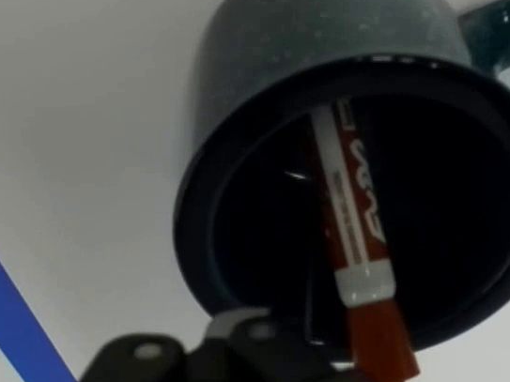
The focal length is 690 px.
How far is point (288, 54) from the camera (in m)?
0.163
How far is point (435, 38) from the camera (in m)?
0.167
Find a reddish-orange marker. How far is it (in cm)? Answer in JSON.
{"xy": [362, 242], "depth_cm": 19.4}
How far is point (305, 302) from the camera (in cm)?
20.0
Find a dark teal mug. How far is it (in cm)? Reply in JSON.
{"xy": [330, 7], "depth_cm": 17.8}
